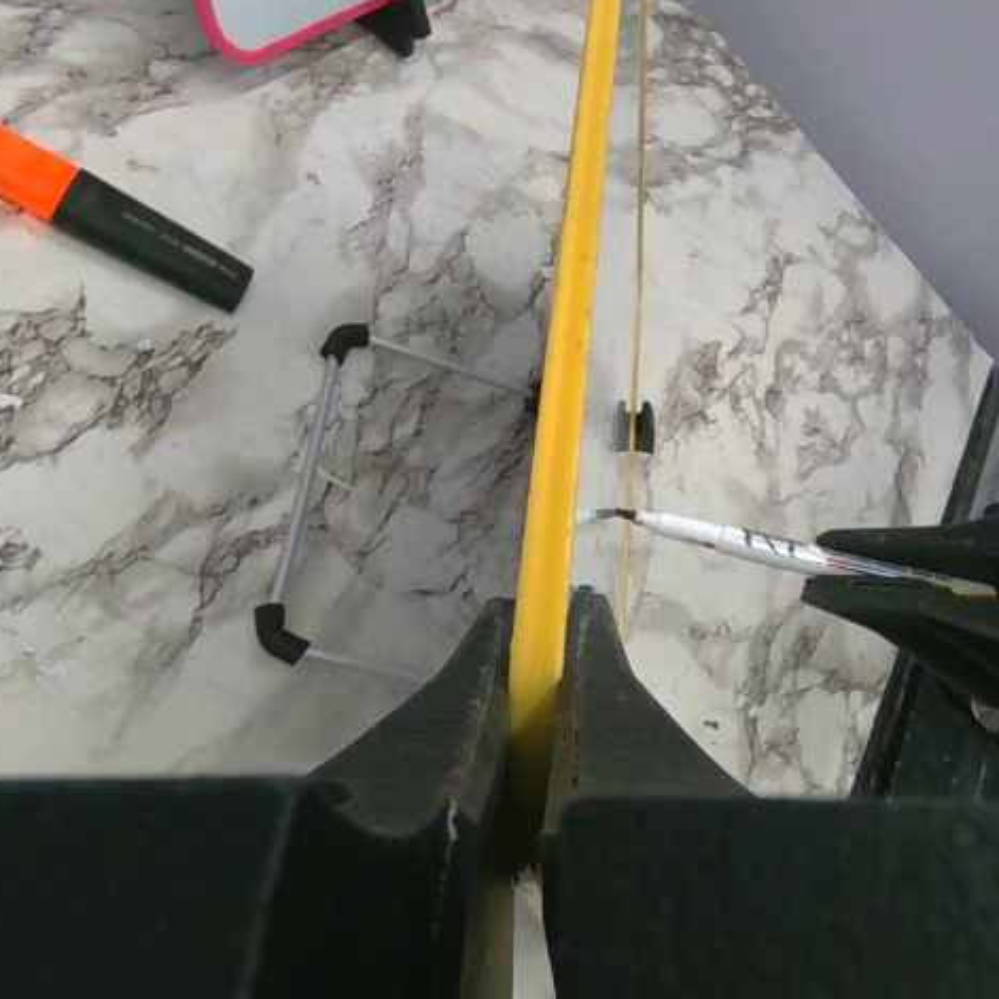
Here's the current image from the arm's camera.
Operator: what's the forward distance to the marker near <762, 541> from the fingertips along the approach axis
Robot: Approximately 4.1 inches.
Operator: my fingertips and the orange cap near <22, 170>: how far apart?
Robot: That's about 12.3 inches.
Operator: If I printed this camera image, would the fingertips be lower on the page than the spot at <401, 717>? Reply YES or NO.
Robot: NO.
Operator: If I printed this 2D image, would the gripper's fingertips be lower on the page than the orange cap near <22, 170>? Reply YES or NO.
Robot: YES.
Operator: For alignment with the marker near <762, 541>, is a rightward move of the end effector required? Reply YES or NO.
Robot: YES.
